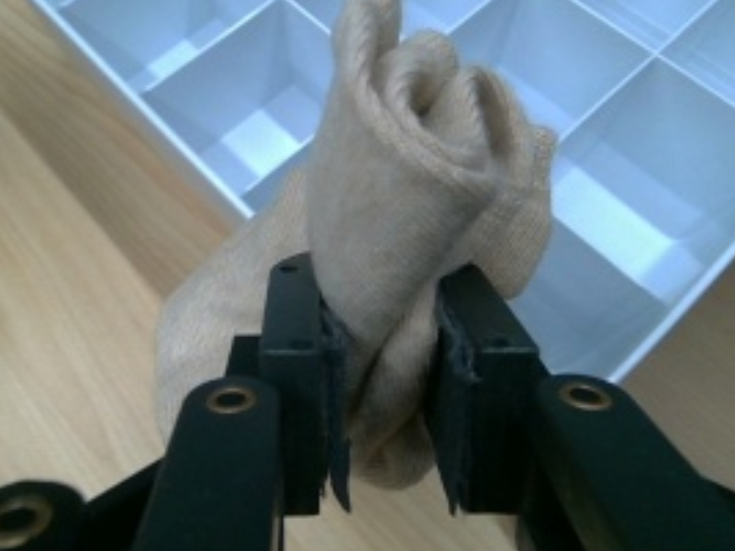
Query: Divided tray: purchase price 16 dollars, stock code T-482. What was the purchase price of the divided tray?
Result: The divided tray's purchase price was 16 dollars.
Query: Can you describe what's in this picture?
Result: A black gripper holds a bundled beige knitted item in front of a white tray divided into compartments, all above a light wood-look surface.
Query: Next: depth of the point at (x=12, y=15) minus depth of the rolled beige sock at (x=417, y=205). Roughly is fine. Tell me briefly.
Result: Around 24cm deeper.
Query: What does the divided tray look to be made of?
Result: White plastic
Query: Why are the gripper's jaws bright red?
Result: The gripper's jaws aren't red; they are black.
